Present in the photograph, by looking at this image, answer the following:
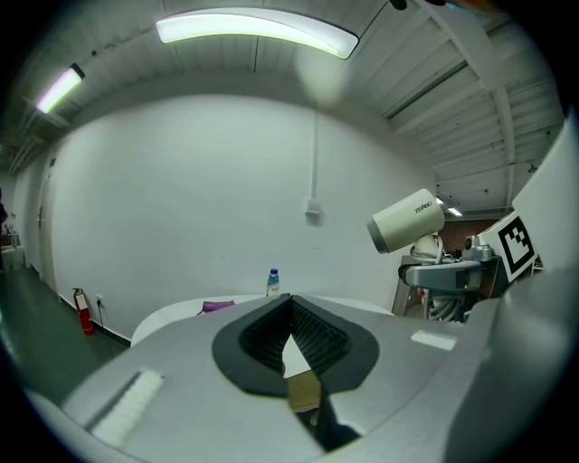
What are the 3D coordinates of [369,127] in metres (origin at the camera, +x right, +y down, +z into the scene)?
(0.844, -1.078, 1.119)

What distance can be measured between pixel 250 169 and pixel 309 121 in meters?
0.66

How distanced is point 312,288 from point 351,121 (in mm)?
1546

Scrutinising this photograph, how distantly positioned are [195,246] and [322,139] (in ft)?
3.96

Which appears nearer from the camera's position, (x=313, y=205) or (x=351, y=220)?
(x=313, y=205)

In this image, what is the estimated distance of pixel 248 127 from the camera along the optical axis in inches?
32.99

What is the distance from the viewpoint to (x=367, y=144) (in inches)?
43.00

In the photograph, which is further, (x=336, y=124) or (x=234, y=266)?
(x=336, y=124)

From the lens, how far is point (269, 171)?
86.8cm

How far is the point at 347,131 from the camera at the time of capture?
104.0cm

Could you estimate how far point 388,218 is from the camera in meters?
0.18

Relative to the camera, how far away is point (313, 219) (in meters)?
0.93

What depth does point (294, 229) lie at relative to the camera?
35.40 inches

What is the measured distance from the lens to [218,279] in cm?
77.8

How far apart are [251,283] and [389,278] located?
1.26 m

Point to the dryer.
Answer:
[407, 221]

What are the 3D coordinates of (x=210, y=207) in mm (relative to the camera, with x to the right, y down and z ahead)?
(-494, -134, 779)

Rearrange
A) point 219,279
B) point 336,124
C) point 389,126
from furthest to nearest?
point 389,126, point 336,124, point 219,279
